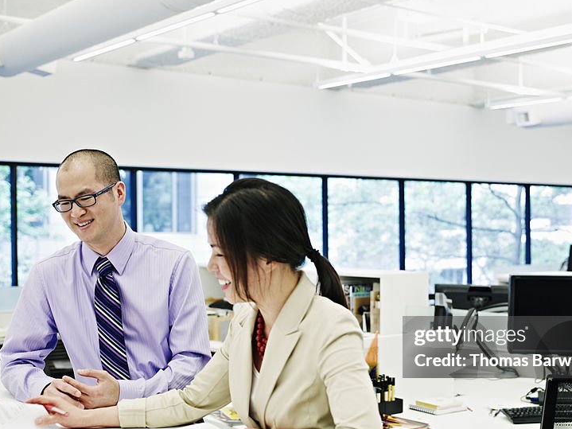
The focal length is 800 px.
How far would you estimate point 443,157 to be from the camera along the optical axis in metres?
9.91

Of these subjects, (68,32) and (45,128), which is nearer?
(68,32)

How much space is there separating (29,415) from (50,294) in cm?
54

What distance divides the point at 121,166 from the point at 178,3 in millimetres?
3801

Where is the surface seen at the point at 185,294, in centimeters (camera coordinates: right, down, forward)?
(-27, 22, 219)

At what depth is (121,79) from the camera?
25.3 ft

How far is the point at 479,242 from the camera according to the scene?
10.6 m

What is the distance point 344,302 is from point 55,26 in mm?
4112

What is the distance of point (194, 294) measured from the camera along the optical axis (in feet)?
7.24

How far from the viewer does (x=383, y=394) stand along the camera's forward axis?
118 inches

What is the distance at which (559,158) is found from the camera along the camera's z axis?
36.5 ft

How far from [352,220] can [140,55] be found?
10.5 feet

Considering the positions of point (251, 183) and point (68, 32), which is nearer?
point (251, 183)

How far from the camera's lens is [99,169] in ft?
7.17

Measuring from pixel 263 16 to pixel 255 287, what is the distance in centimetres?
495

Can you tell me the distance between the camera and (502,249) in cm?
1079

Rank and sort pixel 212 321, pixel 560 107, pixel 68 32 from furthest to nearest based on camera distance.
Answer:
pixel 560 107 > pixel 212 321 > pixel 68 32

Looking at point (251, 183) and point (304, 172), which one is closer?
point (251, 183)

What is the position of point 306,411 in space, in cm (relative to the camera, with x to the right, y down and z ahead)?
(4, 38, 154)

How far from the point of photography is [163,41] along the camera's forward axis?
6382mm

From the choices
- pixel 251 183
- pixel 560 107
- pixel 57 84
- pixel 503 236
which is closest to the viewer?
pixel 251 183

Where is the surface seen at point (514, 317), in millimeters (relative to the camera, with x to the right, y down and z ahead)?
(1056, 474, 3635)

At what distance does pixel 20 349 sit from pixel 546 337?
2414 mm
